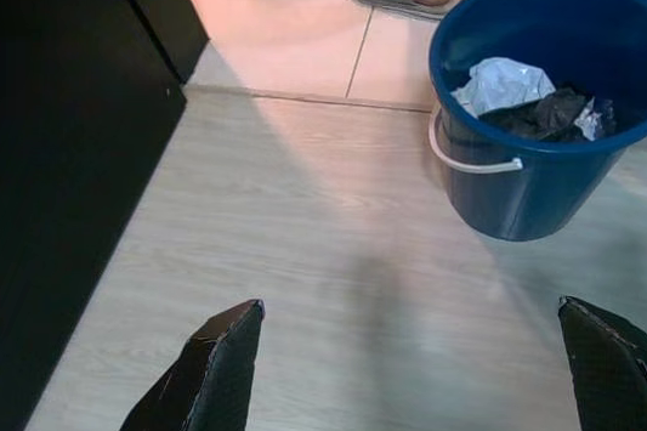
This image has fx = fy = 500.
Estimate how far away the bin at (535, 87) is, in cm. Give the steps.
Physical span: about 27.4 cm
Edge pixels: (454, 9), (613, 162)
Span in the image = sqrt((613 - 454)^2 + (162 - 9)^2) = 221 px
Depth = focal length * physical span / span in the image = 500 * 27.4 / 221 = 62.0 cm
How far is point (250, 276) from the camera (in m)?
0.796
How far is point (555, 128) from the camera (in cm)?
63.9
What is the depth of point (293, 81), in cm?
96.1
